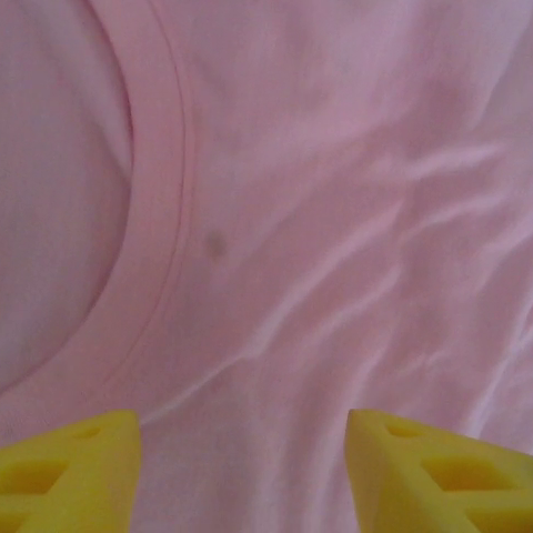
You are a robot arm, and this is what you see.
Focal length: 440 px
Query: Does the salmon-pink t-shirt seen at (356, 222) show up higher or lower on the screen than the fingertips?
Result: higher
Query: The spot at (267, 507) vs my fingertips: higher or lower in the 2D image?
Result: lower
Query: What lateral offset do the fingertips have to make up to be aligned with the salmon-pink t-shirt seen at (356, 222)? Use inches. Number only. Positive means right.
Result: 1.5
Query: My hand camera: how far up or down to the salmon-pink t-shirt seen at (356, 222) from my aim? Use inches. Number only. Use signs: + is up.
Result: 0.9
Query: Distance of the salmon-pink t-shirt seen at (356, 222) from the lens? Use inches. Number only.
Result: 5.7
